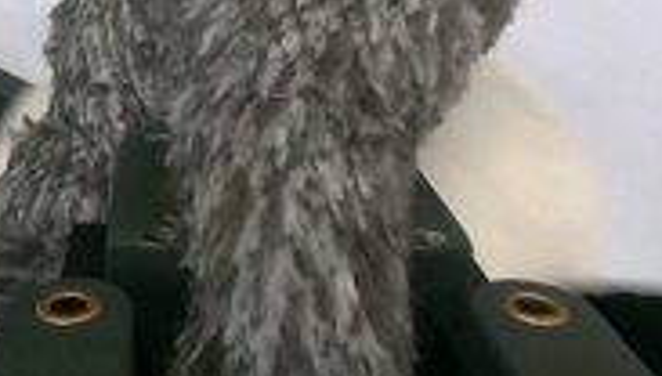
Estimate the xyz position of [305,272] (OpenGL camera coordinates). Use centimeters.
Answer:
(-0.3, -0.8, -7.3)

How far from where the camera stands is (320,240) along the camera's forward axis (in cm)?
7.4

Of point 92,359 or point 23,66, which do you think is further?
point 23,66

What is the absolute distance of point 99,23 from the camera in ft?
0.34

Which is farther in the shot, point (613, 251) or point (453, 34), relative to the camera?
point (613, 251)

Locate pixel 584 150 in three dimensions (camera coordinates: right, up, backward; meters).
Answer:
(0.069, 0.011, -0.235)

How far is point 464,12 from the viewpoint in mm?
84

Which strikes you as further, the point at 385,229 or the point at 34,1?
the point at 34,1

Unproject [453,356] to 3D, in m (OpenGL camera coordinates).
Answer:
(0.011, -0.015, -0.077)

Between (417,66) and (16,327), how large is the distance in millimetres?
46

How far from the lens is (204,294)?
76mm

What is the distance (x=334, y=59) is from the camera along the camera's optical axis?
7.8cm

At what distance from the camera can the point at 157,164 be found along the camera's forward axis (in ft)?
0.30

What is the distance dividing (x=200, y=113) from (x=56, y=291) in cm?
2.3

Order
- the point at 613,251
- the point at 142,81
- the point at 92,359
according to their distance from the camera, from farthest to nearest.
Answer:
the point at 613,251
the point at 142,81
the point at 92,359

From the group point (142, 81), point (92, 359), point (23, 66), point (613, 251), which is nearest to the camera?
point (92, 359)

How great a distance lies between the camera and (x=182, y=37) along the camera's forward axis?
8.7cm

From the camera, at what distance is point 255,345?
7.2 cm

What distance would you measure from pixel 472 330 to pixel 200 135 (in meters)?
0.03

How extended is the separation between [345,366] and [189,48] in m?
0.04

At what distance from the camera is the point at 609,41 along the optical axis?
0.25 meters

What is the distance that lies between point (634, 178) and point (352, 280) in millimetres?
175

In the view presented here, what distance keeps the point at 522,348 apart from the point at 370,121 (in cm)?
2.5
